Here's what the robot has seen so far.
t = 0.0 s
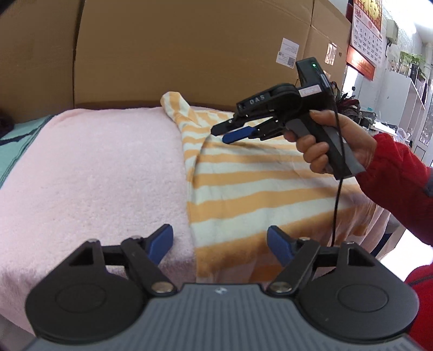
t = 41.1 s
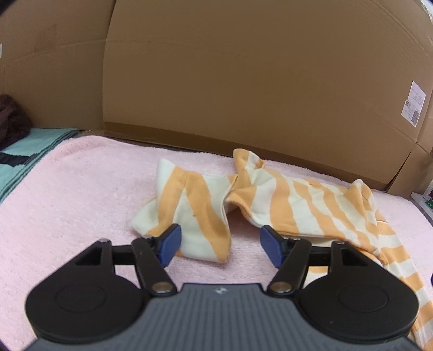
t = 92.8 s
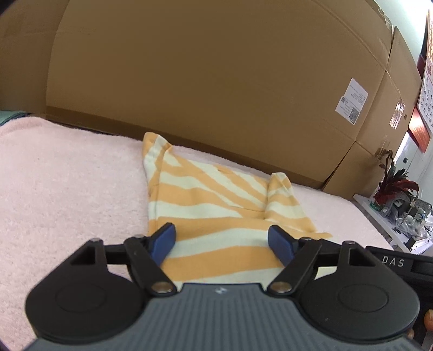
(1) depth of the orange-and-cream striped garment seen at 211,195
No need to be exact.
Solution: About 226 mm
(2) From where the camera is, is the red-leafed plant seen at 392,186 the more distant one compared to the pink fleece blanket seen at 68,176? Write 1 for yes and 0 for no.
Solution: 1
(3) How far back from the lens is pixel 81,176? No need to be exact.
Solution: About 191 mm
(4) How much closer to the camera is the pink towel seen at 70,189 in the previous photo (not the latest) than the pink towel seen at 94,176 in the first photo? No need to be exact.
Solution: 29 mm
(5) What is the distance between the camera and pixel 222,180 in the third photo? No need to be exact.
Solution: About 296 mm
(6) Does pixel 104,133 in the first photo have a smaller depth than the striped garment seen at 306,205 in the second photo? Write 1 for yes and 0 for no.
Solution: 0
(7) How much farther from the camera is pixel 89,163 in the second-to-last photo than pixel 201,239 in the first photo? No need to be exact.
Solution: 61 mm
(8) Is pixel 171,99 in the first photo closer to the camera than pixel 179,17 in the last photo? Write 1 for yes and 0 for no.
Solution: 0
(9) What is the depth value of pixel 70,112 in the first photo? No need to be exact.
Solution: About 346 mm
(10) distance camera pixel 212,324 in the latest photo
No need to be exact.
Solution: About 47 mm
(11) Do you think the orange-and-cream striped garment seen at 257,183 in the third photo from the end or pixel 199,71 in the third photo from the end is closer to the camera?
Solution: The orange-and-cream striped garment seen at 257,183 in the third photo from the end
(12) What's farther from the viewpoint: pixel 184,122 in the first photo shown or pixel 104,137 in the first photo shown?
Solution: Pixel 184,122 in the first photo shown
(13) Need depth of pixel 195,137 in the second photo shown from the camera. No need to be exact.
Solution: About 318 mm
